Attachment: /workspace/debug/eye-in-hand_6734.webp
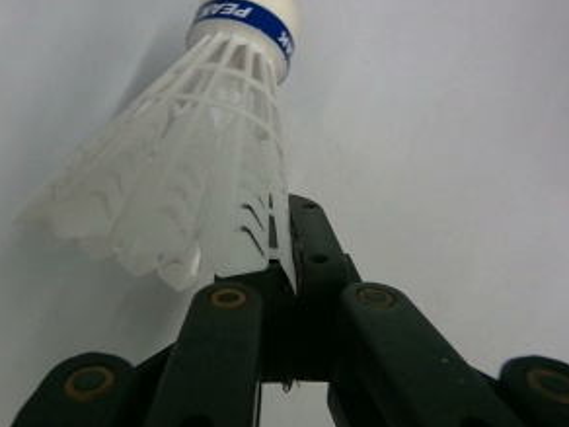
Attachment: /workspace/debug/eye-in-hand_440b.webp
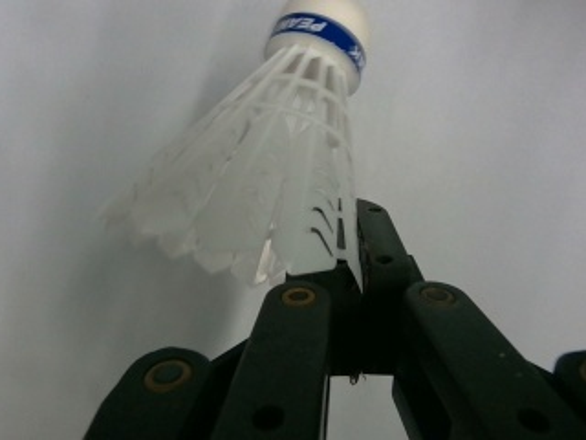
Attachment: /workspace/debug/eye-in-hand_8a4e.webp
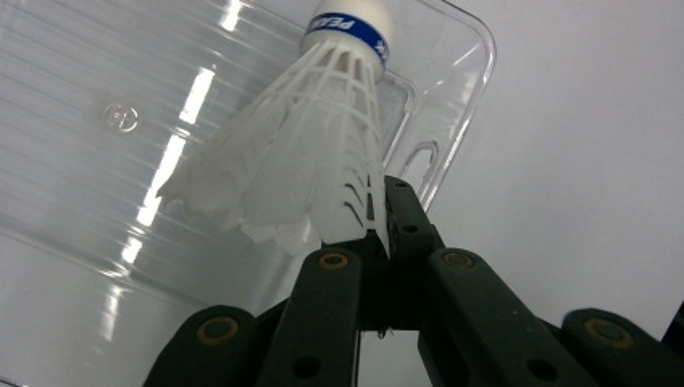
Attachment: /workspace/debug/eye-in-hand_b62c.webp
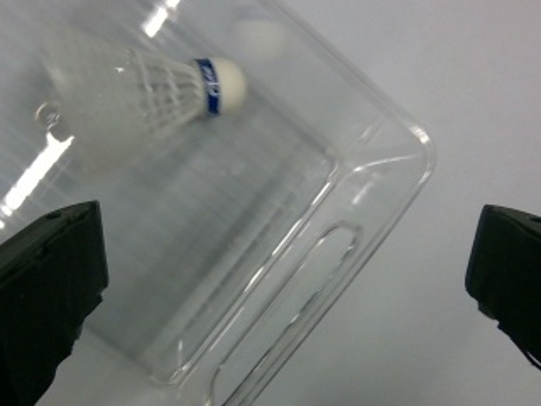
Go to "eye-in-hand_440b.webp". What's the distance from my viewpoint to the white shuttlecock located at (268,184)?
9.0cm
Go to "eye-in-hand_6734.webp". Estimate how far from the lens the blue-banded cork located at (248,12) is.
9.3cm
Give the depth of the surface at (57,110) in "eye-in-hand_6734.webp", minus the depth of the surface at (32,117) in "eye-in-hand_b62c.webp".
-3.1cm
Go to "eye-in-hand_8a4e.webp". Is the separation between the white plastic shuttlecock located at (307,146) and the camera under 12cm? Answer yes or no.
yes
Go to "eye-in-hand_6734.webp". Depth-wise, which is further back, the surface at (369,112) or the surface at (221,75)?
the surface at (369,112)
